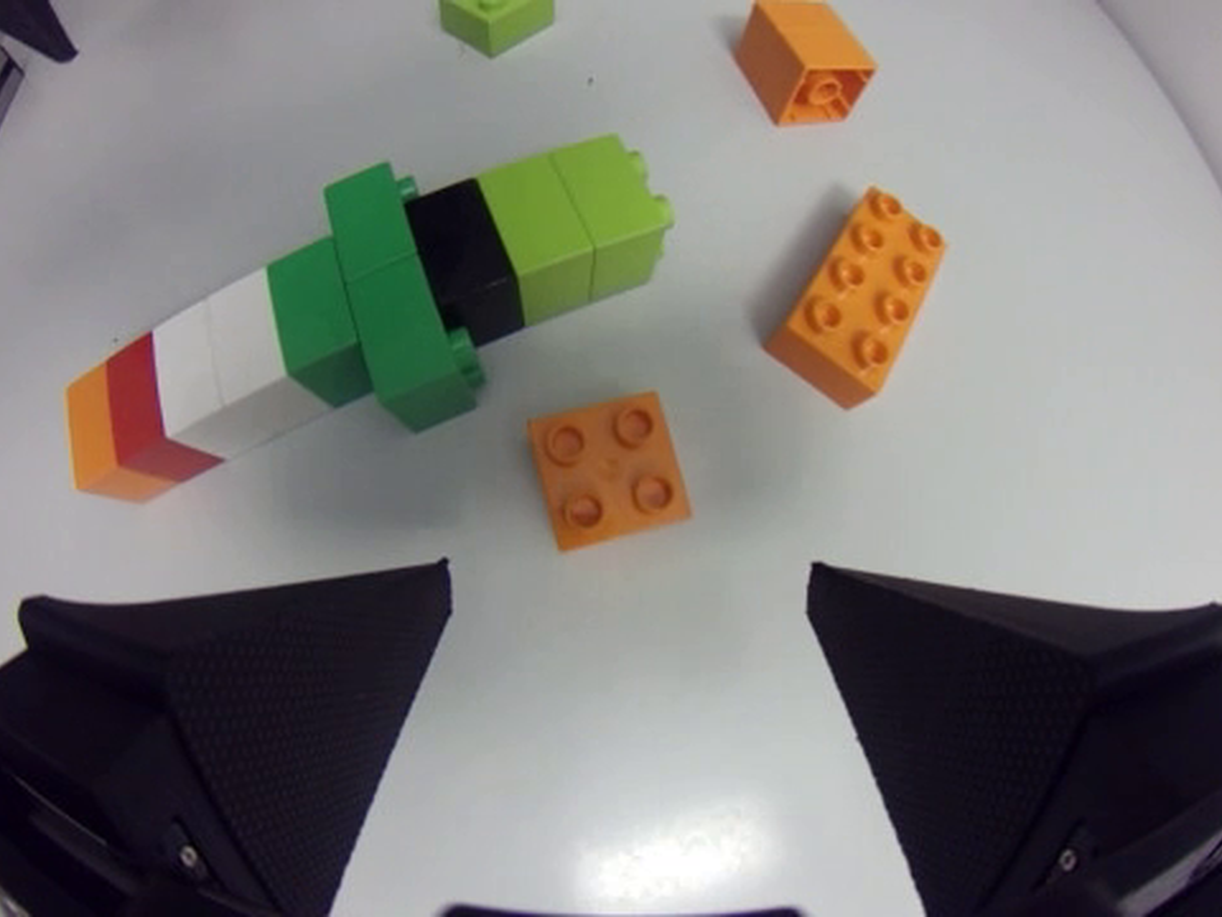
The loose orange square brick at pixel column 612, row 472: how wide? Answer: 3.2 cm.
Find the distance between the loose orange square brick at pixel column 612, row 472 and the camera. Answer: 13.0 cm.
